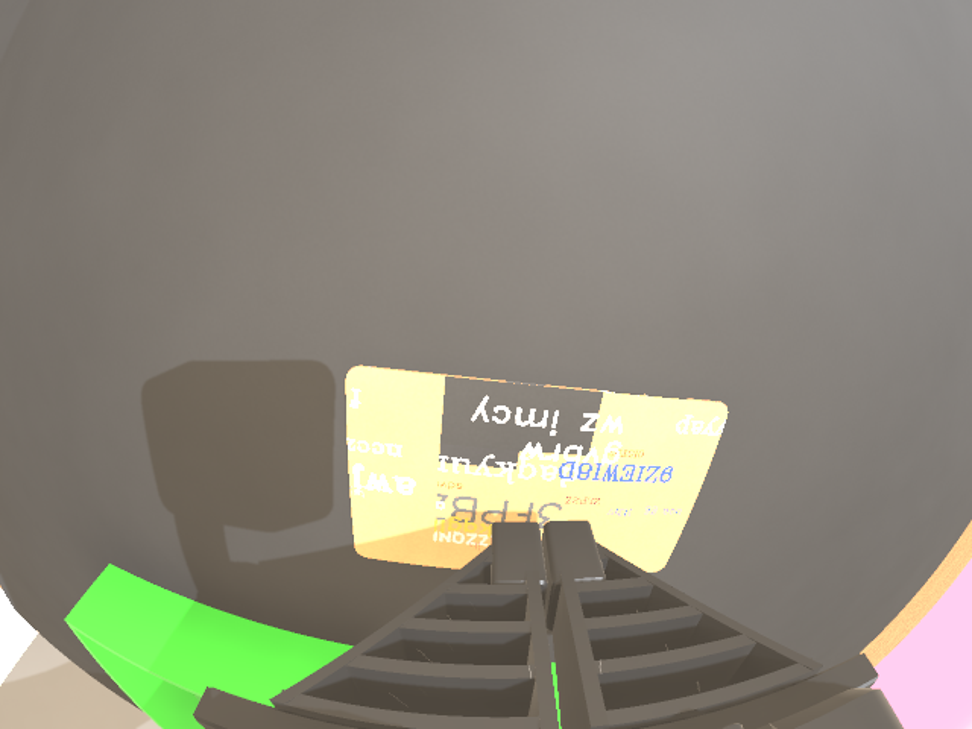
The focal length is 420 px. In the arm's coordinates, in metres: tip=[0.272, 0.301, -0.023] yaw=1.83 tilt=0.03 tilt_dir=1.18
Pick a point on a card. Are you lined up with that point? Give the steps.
Card: pixel (518, 463)
Going straight down, the gripper lands at: (532, 504)
Offset right in the picture: about -0.004 m
Offset up in the picture: about 0.011 m
Picture right, in the arm's axes = (cos(yaw), sin(yaw)) = (cos(1.83), sin(1.83)) = (-0.256, 0.967)
Picture up, in the arm's axes = (-sin(yaw), cos(yaw)) = (-0.967, -0.256)
Move = offset right * picture right + offset up * picture up = -0.004 * (-0.256, 0.967) + 0.011 * (-0.967, -0.256) = (-0.010, -0.007) m
Target = tip + move = (0.272, 0.301) + (-0.010, -0.007) = (0.262, 0.294) m
Distance to move = sqrt((-0.010)^2 + (-0.007)^2) = 0.012 m
Lined up (within 0.02 m)? 0.012 < 0.02, so yes
